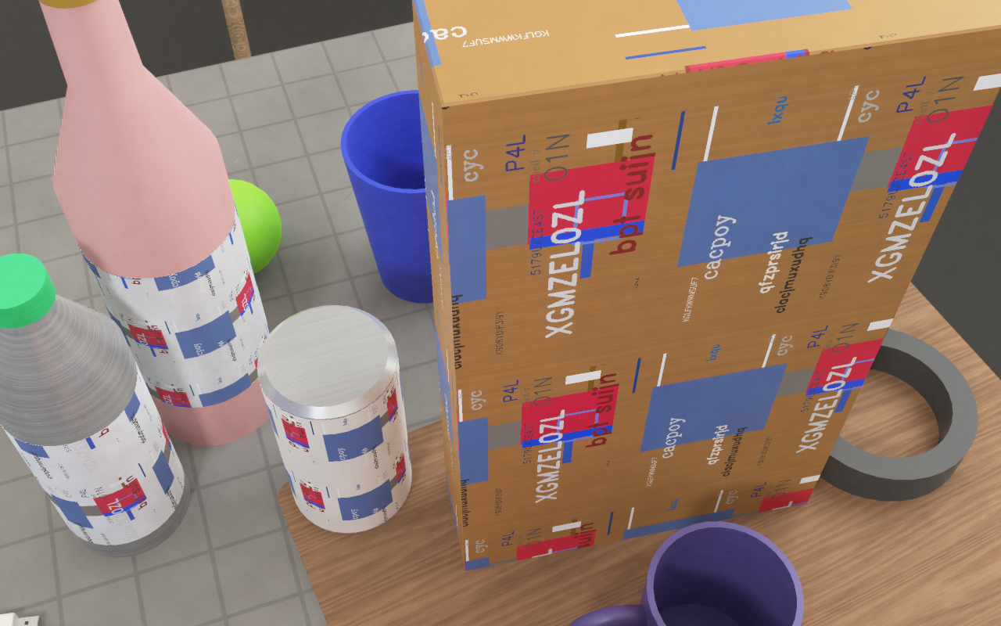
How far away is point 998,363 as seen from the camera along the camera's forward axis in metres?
1.556

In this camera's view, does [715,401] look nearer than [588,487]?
Yes

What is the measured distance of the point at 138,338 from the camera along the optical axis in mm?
556

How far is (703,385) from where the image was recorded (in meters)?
0.486

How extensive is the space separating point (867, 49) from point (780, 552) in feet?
0.785

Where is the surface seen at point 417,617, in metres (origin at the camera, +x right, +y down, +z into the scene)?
(-0.042, 0.156, 0.567)

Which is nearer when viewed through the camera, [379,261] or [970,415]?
[970,415]

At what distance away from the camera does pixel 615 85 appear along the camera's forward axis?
33.6 centimetres

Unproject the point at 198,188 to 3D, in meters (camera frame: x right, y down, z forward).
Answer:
(-0.136, -0.056, 0.495)

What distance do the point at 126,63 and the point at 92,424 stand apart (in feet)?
0.531

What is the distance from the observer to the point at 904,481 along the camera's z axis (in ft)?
1.941

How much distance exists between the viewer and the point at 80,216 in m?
0.488

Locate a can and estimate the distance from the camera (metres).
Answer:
[338, 415], 0.502 metres

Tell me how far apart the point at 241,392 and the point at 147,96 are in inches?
7.61

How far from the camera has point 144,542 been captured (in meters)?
0.585

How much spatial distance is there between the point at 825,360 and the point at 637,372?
0.090 metres

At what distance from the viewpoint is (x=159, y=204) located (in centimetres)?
48.5

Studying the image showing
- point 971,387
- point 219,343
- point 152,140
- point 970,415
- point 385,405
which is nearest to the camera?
point 152,140
